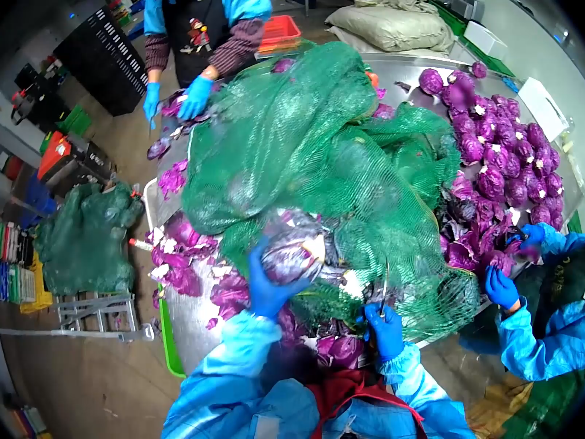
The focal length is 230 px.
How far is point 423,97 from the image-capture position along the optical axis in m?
0.723

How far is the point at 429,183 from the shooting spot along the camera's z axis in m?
0.552

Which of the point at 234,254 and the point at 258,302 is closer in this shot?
the point at 258,302

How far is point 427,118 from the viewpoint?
1.573 ft

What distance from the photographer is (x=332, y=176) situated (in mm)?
555

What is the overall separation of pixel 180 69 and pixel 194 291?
2.772 ft

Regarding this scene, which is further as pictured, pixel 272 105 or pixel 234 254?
pixel 234 254

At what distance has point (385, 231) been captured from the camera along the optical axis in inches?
21.78

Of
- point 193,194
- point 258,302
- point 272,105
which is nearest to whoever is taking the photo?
point 258,302

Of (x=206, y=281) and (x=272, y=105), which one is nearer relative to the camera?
(x=272, y=105)

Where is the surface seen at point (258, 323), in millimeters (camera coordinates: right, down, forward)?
(-59, 184, 368)

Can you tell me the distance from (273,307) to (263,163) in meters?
0.294

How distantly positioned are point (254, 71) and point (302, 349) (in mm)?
898

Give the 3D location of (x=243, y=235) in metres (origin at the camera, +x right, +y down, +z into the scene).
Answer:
(-0.121, 0.038, 0.547)

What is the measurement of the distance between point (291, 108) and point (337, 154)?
0.545 ft

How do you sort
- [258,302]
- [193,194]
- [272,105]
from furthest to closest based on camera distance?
[193,194]
[272,105]
[258,302]

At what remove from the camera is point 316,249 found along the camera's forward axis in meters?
0.389

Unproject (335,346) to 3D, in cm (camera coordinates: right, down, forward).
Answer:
(11.1, 31.4, 49.1)

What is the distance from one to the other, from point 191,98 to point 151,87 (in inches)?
8.82

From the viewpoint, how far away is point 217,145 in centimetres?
55.4

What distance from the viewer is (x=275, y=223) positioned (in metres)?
0.590

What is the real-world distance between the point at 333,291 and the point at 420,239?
0.288 meters

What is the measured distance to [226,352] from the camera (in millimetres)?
353
